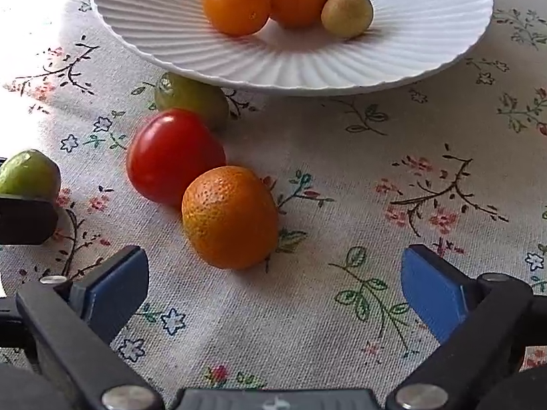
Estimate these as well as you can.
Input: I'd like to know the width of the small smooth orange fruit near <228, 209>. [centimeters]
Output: approx. 3.2 centimeters
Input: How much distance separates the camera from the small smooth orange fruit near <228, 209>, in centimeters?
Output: approx. 16.0 centimeters
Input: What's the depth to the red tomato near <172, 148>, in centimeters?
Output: approx. 18.1 centimeters
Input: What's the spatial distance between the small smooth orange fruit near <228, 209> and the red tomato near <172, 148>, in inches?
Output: approx. 1.4 inches
